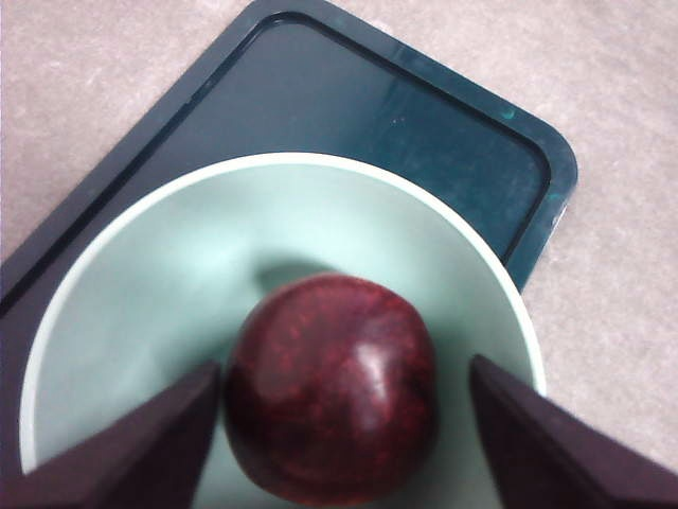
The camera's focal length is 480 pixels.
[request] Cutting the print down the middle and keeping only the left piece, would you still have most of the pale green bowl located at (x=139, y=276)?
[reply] Yes.
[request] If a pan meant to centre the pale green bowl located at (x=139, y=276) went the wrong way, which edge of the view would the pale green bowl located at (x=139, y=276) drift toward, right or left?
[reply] Left.
